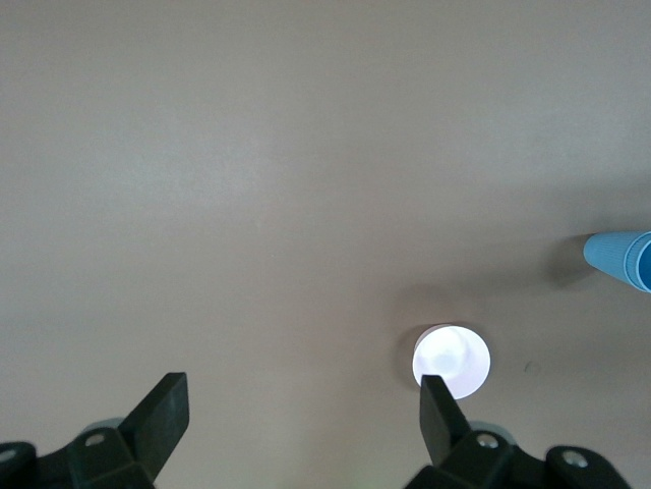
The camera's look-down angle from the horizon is 83°.
